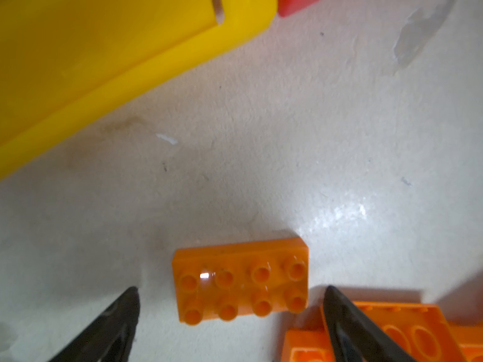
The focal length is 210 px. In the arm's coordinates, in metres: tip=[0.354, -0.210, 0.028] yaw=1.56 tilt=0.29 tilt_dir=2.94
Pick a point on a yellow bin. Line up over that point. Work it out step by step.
Yellow bin: pixel (49, 62)
Where the gripper would land: (229, 295)
Gap right in the picture ≈ -0.044 m
Gap up in the picture ≈ 0.084 m
Picture right, in the arm's axes = (cos(yaw), sin(yaw)) = (cos(1.56), sin(1.56)) = (0.011, 1.000)
Picture up, in the arm's axes = (-sin(yaw), cos(yaw)) = (-1.000, 0.011)
Move = gap right × picture right + gap up × picture up = -0.044 × (0.011, 1.000) + 0.084 × (-1.000, 0.011) = (-0.084, -0.043) m
Goal = tip + move = (0.354, -0.210) + (-0.084, -0.043) = (0.270, -0.253) m
Distance to move = √((-0.084)² + (-0.043)²) = 0.094 m
Already lined up (within 0.02 m)? 0.094 ≥ 0.02, so no
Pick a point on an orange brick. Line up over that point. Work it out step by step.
Orange brick: pixel (233, 280)
Where the gripper would land: (229, 295)
Gap right in the picture ≈ 0.002 m
Gap up in the picture ≈ 0.008 m
Picture right, in the arm's axes = (cos(yaw), sin(yaw)) = (cos(1.56), sin(1.56)) = (0.011, 1.000)
Picture up, in the arm's axes = (-sin(yaw), cos(yaw)) = (-1.000, 0.011)
Move = gap right × picture right + gap up × picture up = 0.002 × (0.011, 1.000) + 0.008 × (-1.000, 0.011) = (-0.008, 0.002) m
Goal = tip + move = (0.354, -0.210) + (-0.008, 0.002) = (0.346, -0.208) m
Distance to move = √((-0.008)² + 0.002²) = 0.008 m
Already lined up (within 0.02 m)? 0.008 < 0.02, so yes
